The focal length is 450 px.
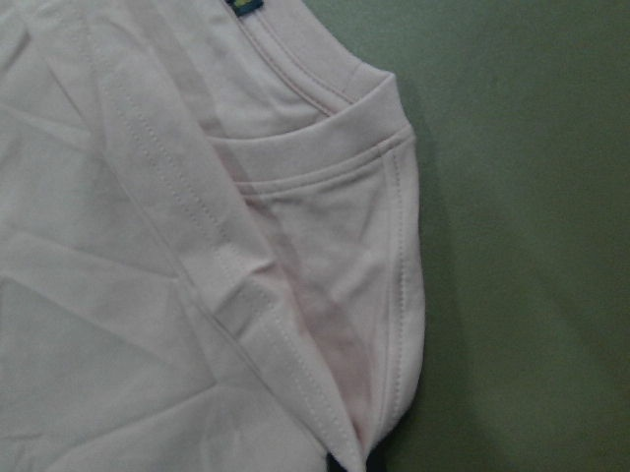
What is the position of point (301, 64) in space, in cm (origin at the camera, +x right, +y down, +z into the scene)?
(-0.5, -6.3, 16.8)

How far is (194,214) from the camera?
0.551ft

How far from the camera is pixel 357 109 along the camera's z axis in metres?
0.165

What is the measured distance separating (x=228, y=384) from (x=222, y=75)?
0.115 meters

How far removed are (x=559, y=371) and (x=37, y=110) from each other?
215 millimetres

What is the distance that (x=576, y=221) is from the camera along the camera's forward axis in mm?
159

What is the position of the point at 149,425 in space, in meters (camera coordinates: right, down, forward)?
(-0.061, 0.070, 0.167)

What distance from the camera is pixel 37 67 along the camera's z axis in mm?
174

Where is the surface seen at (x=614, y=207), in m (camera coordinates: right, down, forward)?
(0.104, -0.009, 0.158)

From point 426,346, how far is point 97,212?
0.131m

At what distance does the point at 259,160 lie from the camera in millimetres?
168

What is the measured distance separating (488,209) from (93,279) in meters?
0.148

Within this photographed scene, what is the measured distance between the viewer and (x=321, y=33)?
168mm

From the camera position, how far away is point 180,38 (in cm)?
17.2

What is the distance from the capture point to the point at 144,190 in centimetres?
17.0

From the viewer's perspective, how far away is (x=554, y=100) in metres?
0.161

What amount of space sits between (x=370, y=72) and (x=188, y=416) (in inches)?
5.60
